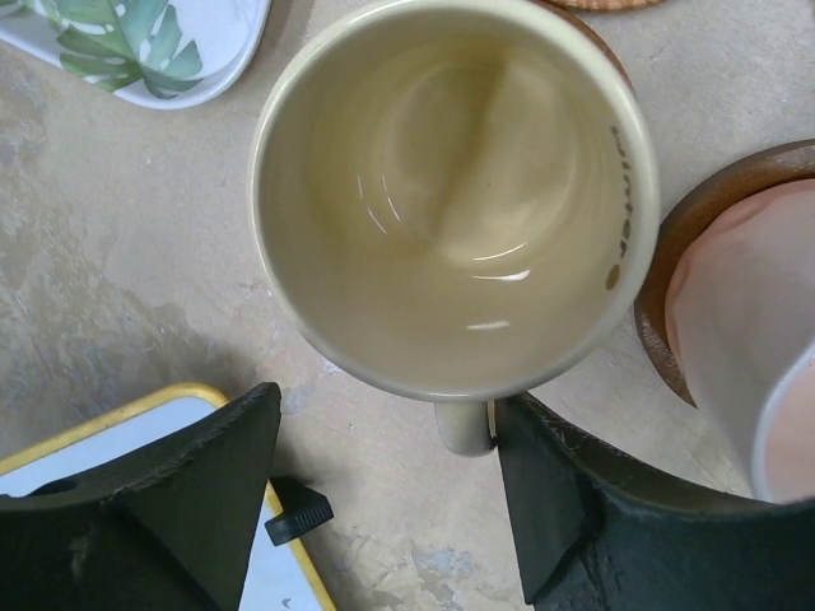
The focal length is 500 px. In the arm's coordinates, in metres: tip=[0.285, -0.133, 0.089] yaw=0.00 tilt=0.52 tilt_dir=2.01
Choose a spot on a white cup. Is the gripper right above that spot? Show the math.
White cup: pixel (453, 191)
Going straight down, the gripper lands at: (433, 309)
Gap right in the picture ≈ 0.010 m
Gap up in the picture ≈ 0.053 m
Picture right, in the arm's axes = (cos(yaw), sin(yaw)) = (cos(0.00), sin(0.00)) = (1.000, 0.000)
Picture up, in the arm's axes = (-sin(yaw), cos(yaw)) = (0.000, 1.000)
Move = gap right × picture right + gap up × picture up = 0.010 × (1.000, 0.000) + 0.053 × (0.000, 1.000) = (0.010, 0.053) m
Goal = tip + move = (0.285, -0.133) + (0.010, 0.053) = (0.295, -0.080) m
Length of the move = √(0.010² + 0.053²) = 0.054 m
Lined up (within 0.02 m)? 0.054 ≥ 0.02, so no
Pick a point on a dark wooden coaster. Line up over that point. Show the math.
Dark wooden coaster: pixel (782, 164)
Going straight down, the gripper lands at: (433, 309)
Gap right in the picture ≈ 0.118 m
Gap up in the picture ≈ 0.064 m
Picture right, in the arm's axes = (cos(yaw), sin(yaw)) = (cos(0.00), sin(0.00)) = (1.000, 0.000)
Picture up, in the arm's axes = (-sin(yaw), cos(yaw)) = (0.000, 1.000)
Move = gap right × picture right + gap up × picture up = 0.118 × (1.000, 0.000) + 0.064 × (0.000, 1.000) = (0.118, 0.064) m
Goal = tip + move = (0.285, -0.133) + (0.118, 0.064) = (0.403, -0.069) m
Length of the move = √(0.118² + 0.064²) = 0.134 m
Already lined up (within 0.02 m)? 0.134 ≥ 0.02, so no
